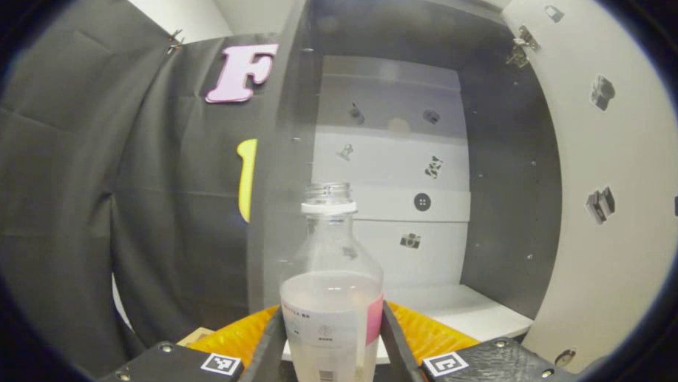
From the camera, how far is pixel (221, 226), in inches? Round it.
About 27 in
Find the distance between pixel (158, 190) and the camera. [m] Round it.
About 0.66 m
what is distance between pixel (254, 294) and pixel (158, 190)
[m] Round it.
About 0.74 m
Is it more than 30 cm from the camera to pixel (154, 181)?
Yes
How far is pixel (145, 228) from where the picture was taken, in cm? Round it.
About 63 cm
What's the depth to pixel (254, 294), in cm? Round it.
About 18 cm
